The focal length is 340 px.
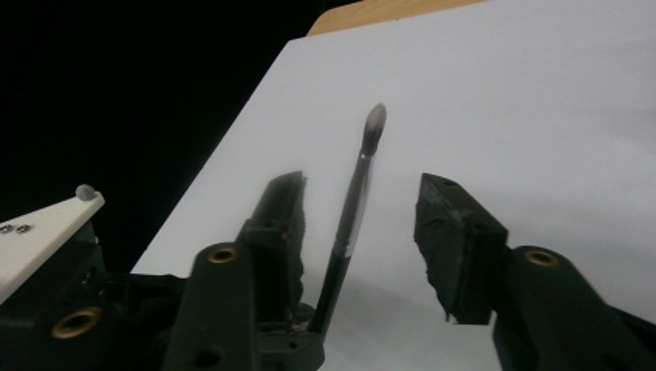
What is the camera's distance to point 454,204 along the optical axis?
0.269 feet

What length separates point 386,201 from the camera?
0.902 ft

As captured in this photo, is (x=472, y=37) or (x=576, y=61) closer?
(x=576, y=61)

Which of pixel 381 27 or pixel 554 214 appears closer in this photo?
pixel 554 214

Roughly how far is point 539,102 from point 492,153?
0.175 feet

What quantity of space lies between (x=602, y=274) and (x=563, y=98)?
13.1cm

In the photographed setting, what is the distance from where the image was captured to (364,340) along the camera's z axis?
224mm

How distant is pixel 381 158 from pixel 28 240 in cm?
24.4

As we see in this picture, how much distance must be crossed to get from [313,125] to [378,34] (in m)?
0.147

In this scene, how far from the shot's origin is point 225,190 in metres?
0.404

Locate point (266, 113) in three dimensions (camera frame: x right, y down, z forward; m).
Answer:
(-0.081, -0.096, 0.450)

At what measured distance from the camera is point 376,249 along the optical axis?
0.841ft

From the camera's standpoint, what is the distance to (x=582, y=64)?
9.82 inches

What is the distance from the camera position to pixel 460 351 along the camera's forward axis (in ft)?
0.631

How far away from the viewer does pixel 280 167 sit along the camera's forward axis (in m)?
0.371

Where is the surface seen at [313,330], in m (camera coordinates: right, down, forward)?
(-0.006, 0.064, 0.147)

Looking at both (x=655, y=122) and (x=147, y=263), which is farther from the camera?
(x=147, y=263)
